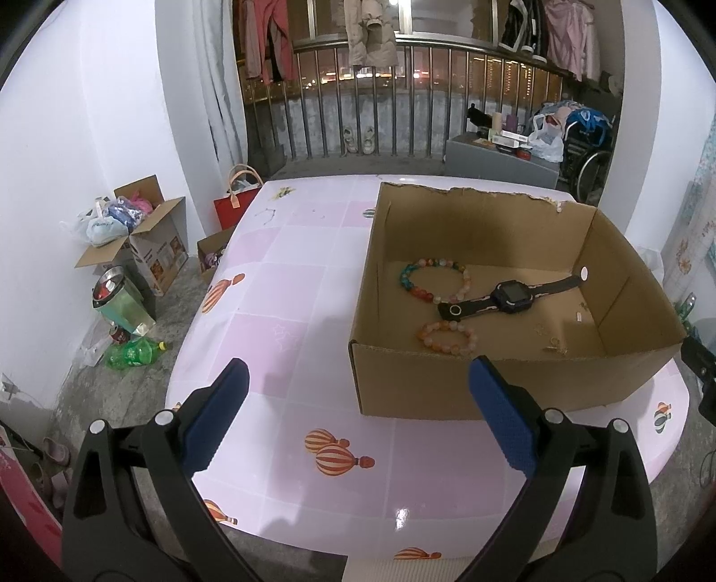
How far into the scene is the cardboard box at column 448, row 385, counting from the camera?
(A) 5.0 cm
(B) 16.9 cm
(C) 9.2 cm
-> B
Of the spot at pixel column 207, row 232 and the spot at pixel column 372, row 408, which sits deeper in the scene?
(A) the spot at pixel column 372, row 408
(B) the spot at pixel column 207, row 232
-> B
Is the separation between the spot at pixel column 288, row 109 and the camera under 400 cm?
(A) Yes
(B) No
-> A
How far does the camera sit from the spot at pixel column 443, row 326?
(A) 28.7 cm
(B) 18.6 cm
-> A
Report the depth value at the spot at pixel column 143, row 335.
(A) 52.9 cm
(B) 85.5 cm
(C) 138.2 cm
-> B
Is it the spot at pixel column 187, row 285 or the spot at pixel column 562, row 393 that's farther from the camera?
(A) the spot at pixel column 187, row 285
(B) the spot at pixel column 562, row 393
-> A
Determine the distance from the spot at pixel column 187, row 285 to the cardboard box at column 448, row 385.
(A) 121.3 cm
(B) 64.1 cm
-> A
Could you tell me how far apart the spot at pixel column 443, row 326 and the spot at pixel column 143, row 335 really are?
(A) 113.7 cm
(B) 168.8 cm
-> A
